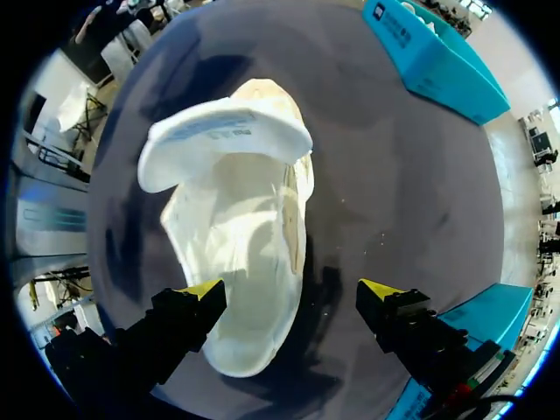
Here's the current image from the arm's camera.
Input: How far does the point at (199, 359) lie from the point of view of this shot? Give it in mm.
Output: Depth: 182mm.
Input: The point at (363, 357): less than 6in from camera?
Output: Nope.
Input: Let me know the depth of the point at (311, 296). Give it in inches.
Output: 7.9in.
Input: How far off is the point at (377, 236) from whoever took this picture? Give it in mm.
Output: 211mm, roughly.
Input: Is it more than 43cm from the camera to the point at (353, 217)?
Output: Nope.
